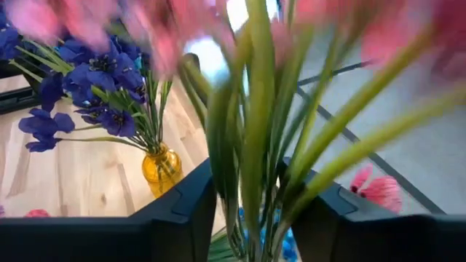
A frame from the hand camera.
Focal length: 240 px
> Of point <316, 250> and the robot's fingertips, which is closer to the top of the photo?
the robot's fingertips
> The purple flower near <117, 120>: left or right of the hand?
left
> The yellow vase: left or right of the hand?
left
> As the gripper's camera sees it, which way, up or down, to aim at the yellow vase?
down
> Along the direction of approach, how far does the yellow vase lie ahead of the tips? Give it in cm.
approximately 23.1 centimeters
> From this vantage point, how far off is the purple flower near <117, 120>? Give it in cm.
approximately 19.8 centimeters
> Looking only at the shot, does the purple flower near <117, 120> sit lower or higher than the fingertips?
higher
